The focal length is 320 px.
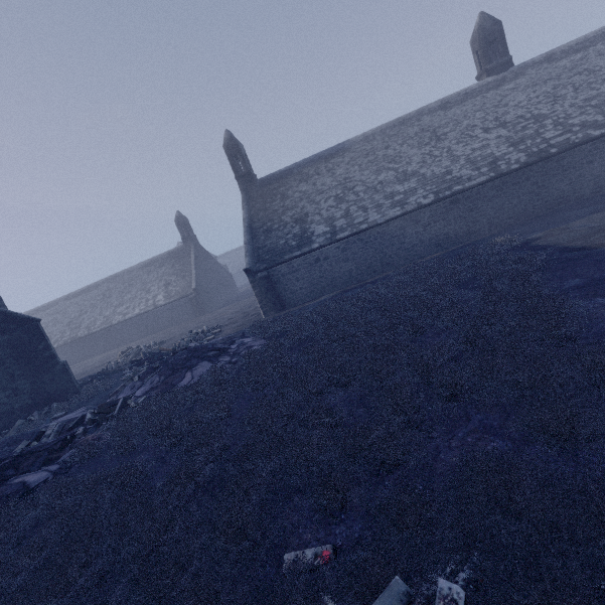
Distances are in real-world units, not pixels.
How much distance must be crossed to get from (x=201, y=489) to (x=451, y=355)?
511cm

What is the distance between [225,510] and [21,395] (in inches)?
693

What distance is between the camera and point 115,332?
39.3 meters

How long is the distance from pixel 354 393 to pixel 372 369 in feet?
2.06

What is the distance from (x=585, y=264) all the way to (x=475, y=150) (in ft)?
42.8

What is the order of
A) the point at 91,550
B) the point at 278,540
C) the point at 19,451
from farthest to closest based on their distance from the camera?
the point at 19,451
the point at 91,550
the point at 278,540

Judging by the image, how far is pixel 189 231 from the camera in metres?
42.2

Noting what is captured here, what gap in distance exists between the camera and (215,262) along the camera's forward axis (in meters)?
46.3

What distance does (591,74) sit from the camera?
19.4 m

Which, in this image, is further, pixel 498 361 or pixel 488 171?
pixel 488 171

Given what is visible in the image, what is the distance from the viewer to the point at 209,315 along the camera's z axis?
34.5 metres

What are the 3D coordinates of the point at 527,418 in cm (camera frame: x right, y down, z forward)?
(288, 148, 408)

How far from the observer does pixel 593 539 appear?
2593mm

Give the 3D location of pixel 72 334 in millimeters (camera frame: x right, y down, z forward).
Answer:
(-28769, 4049, 40466)

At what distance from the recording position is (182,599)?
350cm

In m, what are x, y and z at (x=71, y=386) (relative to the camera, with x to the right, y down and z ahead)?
(-12.48, 4.53, 17.45)

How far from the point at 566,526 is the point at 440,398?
293 cm

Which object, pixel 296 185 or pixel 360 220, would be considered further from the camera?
pixel 296 185

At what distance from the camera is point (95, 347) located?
131 ft

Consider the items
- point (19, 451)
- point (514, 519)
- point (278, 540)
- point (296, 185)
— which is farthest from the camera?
point (296, 185)

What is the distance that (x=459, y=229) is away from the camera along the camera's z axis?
18382 millimetres

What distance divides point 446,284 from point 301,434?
795cm

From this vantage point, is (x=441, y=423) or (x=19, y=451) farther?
(x=19, y=451)
